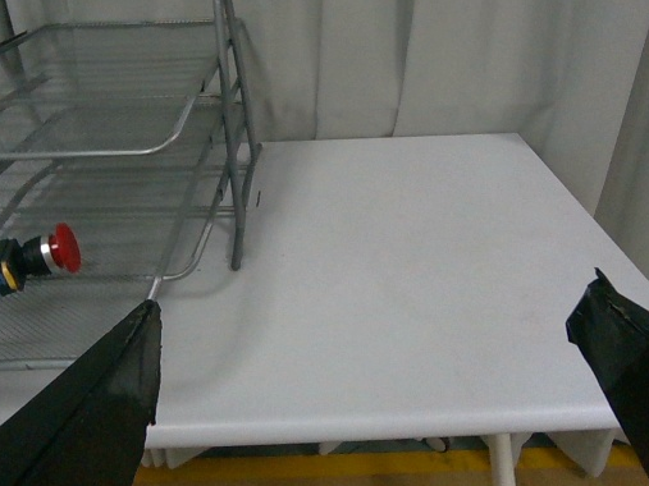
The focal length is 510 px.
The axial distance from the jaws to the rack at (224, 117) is 39.3 cm.
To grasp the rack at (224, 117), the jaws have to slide left.
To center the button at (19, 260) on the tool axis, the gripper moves 20.8 cm left and 14.9 cm down.
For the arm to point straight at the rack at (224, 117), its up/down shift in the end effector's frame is 12.1 cm down.
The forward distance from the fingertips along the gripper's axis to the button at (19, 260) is 20.2 cm.
